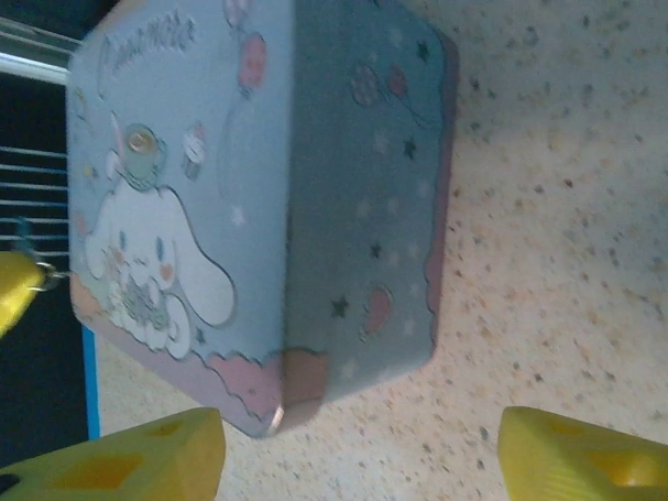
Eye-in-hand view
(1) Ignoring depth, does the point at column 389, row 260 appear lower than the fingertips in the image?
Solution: No.
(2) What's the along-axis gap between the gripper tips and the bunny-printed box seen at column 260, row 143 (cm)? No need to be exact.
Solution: Around 4cm to go.
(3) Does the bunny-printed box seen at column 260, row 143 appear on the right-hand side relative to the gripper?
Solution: no
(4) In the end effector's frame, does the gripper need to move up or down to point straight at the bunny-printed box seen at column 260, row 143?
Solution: It's up.
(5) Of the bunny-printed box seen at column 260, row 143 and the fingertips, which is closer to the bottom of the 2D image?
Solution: The fingertips are nearer the bottom of the 2D image than the bunny-printed box seen at column 260, row 143.
